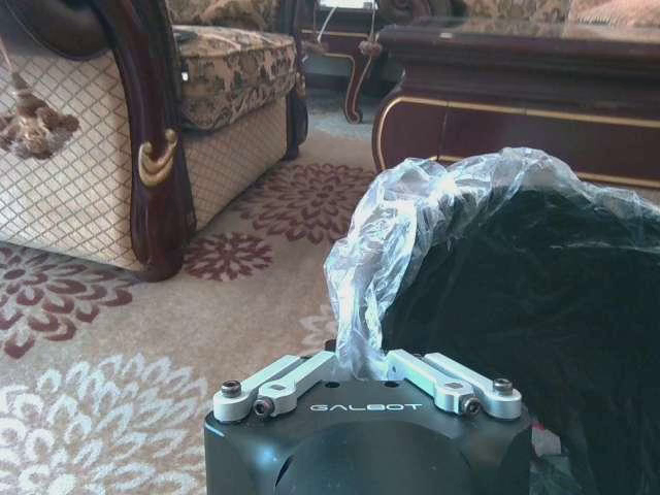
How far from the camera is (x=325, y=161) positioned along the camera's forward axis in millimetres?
1575

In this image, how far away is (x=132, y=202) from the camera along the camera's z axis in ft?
2.507

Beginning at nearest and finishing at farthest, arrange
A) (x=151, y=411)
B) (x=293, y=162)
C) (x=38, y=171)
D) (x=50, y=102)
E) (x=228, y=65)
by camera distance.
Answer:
(x=151, y=411) → (x=50, y=102) → (x=38, y=171) → (x=228, y=65) → (x=293, y=162)

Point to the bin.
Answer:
[536,308]

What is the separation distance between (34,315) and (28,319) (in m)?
0.012

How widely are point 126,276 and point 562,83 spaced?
914 millimetres

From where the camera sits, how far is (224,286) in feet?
2.944

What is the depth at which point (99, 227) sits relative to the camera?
77.4 centimetres

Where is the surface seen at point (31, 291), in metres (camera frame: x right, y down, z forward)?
(-0.632, 0.081, 0.848)

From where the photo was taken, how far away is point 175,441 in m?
0.582

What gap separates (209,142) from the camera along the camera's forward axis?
0.966 m

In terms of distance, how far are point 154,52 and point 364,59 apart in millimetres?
1338

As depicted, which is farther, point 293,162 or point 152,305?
point 293,162

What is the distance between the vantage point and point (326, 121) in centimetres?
206.8

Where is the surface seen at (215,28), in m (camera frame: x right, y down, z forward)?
(-0.313, -0.603, 1.082)

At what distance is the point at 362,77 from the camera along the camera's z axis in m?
1.921

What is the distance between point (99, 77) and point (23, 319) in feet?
1.583

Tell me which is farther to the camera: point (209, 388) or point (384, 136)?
point (384, 136)
